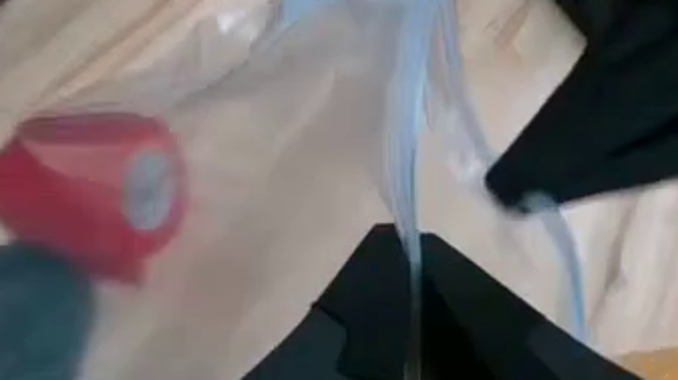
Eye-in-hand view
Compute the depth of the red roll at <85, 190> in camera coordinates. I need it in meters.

0.390 m from the camera.

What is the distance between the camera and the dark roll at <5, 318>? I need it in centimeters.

35.8 cm, roughly.

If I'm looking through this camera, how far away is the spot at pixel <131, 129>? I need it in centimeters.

Around 41.0 cm.

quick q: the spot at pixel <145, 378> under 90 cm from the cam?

Yes

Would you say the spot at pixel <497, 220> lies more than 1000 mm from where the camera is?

No

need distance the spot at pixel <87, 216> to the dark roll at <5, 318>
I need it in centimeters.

Approximately 7.0 cm.

